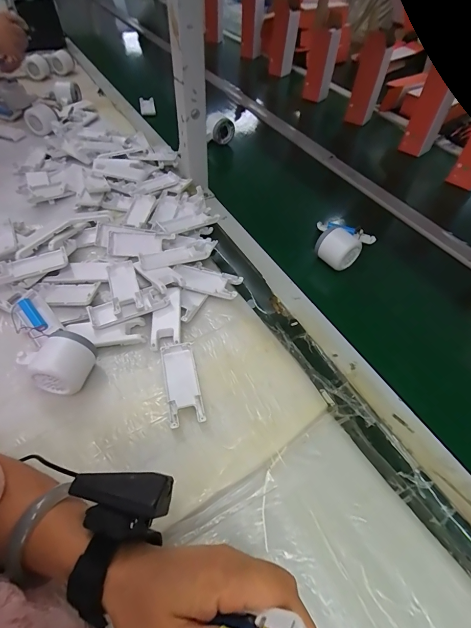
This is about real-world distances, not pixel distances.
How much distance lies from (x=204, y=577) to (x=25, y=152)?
870 mm

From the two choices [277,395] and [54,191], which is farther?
[54,191]

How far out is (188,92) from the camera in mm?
541

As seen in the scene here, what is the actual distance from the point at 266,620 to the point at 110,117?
1035 millimetres

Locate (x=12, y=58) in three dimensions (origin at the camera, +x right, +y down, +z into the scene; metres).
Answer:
(-0.516, -0.590, 0.767)

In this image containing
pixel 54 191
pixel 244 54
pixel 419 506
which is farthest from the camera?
pixel 244 54

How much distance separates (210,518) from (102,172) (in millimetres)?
627

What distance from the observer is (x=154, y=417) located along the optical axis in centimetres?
36.9

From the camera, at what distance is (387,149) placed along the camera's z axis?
106.6 cm

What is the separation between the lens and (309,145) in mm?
830

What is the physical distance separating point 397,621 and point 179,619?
204 millimetres

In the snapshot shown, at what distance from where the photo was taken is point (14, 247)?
0.484 metres

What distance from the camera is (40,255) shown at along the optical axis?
19.32 inches

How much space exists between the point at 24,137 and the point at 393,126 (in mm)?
1015

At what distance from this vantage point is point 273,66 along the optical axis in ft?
3.824

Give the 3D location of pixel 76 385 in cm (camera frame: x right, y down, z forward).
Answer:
(-18.2, 8.2, 38.2)

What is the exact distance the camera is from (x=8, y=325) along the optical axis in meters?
0.448

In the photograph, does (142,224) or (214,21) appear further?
(214,21)

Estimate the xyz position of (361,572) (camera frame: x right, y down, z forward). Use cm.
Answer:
(11.2, 23.0, 29.5)

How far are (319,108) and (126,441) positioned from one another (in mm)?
1182

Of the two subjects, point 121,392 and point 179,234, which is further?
point 179,234

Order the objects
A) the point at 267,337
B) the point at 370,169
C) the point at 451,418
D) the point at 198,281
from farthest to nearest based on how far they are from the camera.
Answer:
the point at 370,169
the point at 451,418
the point at 198,281
the point at 267,337

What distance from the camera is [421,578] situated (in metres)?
0.294
